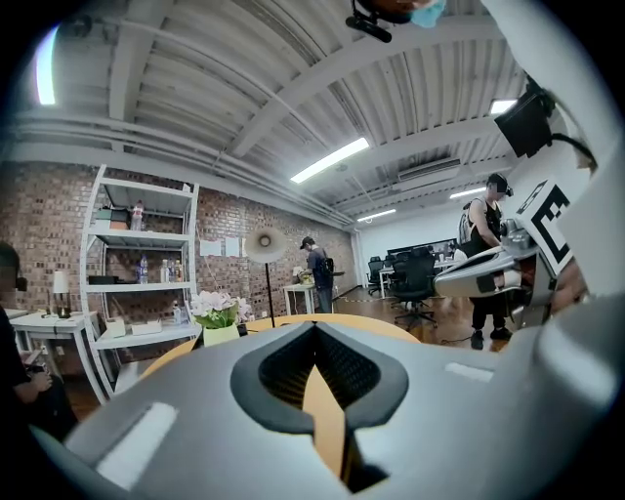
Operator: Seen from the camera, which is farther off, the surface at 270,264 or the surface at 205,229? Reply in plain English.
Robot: The surface at 270,264 is more distant.
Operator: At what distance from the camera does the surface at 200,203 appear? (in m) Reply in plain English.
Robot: I'd estimate 1.71 m.
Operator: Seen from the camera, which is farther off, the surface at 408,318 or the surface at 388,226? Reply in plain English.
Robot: The surface at 388,226, it's more distant.
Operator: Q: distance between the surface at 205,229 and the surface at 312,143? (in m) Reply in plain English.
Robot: Straight line: 2.02 m.
